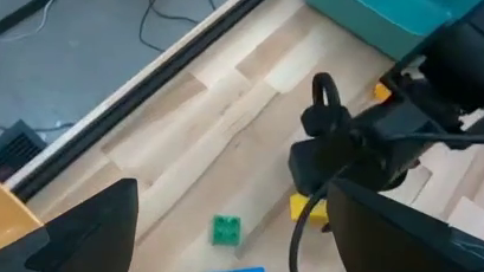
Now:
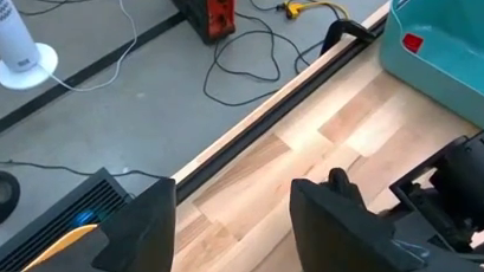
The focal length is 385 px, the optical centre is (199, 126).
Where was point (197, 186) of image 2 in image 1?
[105, 131]
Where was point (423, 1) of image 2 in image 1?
out of view
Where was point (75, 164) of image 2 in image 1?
[2, 121]
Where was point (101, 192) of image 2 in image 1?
[19, 146]
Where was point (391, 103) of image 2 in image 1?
[311, 37]
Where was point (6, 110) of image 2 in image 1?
out of view
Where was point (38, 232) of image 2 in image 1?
out of view
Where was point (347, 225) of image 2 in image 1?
on the gripper
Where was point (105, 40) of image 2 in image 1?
out of view
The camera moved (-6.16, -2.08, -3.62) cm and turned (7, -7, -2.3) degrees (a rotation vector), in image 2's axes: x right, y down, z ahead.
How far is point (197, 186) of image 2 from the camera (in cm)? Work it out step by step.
Same point in image 1: (105, 131)
Lens distortion: small
With the camera's turn undone = (105, 131) rotated by (-7, 7, 2.3) degrees = (152, 175)
Disparity in x = 152 - 197 = -45 px
Pixels from centre = 152 - 199 = -47 px
Depth = (focal length × move right - pixels from centre × move ahead) / disparity = (385 × (-6.16) - (-47) × (-3.62)) / (-45) = (-2371.6 - 170.14) / (-45) = -2541.74 / (-45) = 56.5 cm
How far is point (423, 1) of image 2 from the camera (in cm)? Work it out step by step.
Same point in image 1: out of view, so can't triangulate
Depth ≈ 67.9 cm
